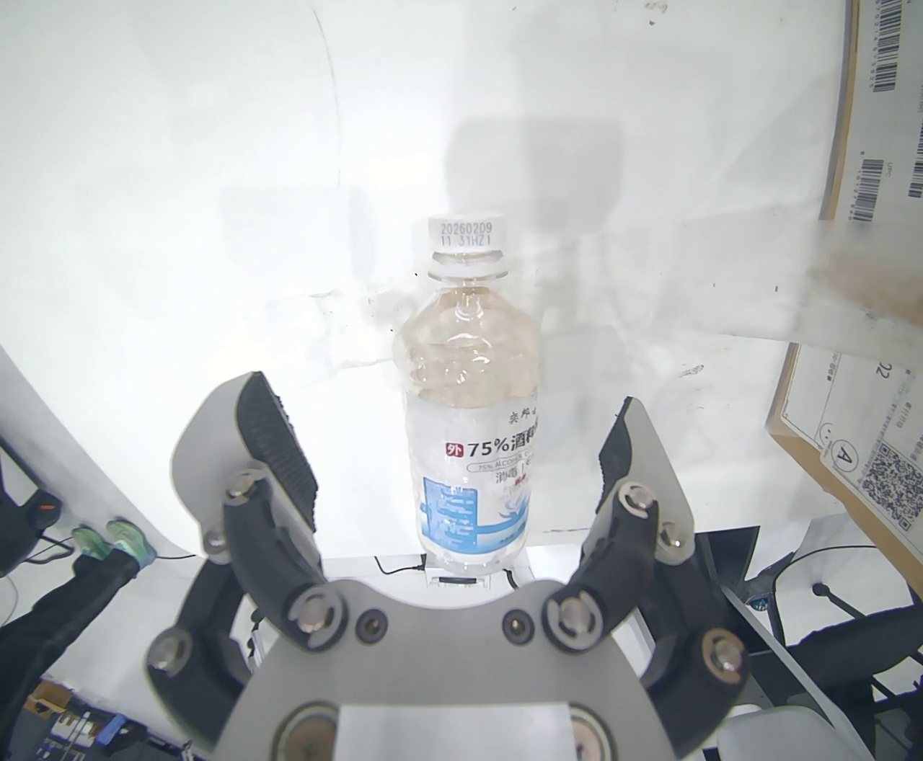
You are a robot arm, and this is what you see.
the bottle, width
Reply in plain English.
Edge to edge, the bottle spans 2 in.
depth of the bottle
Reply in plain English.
From where the picture was taken, the bottle is about 5 in away.
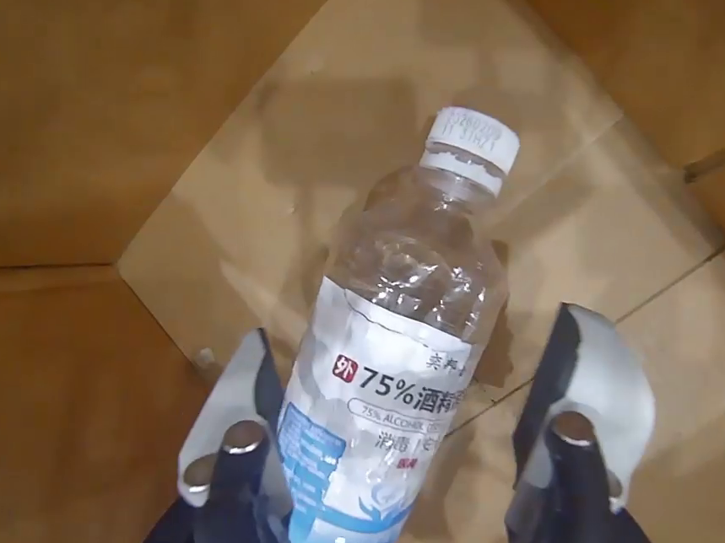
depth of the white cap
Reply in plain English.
From where the picture was taken, the white cap is about 5 in away.
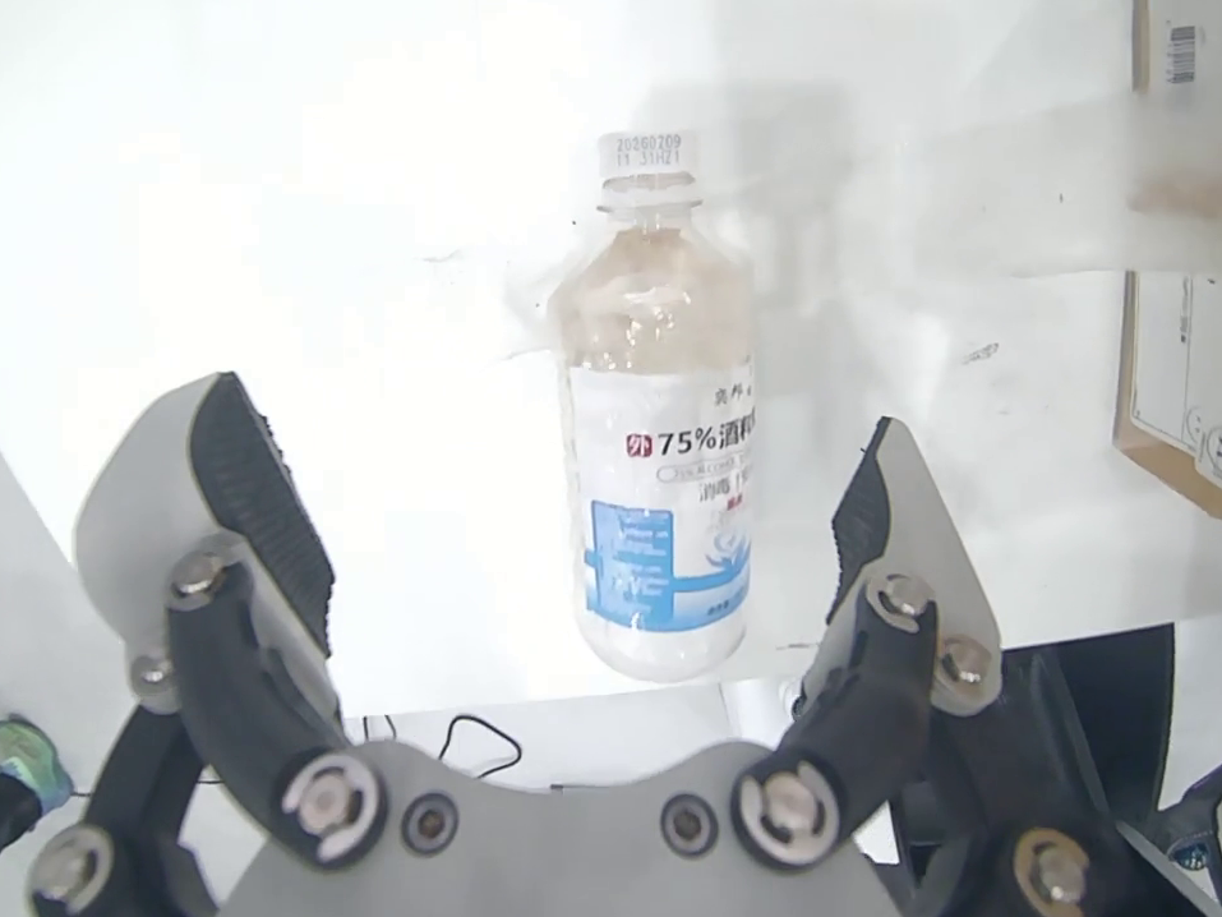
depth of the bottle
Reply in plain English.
From where the picture was taken, the bottle is about 7 in away.
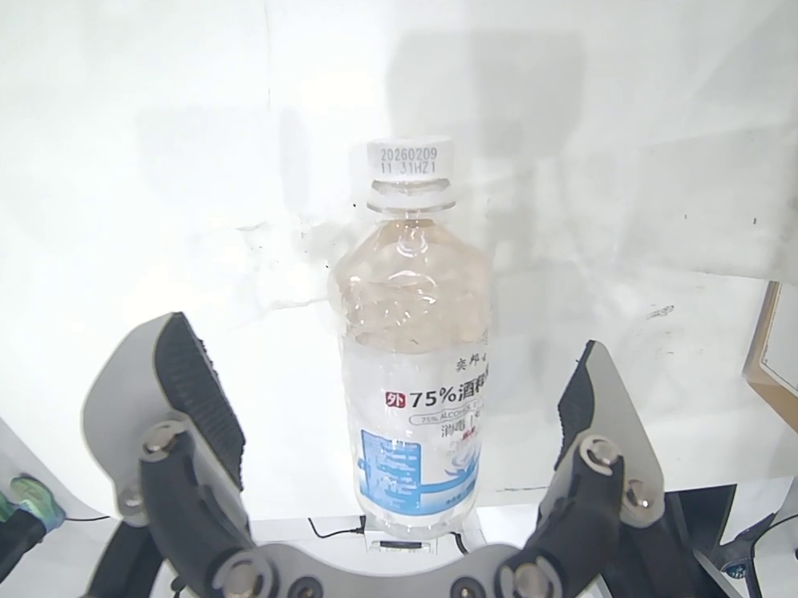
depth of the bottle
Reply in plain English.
From where the picture was taken, the bottle is about 5 in away.
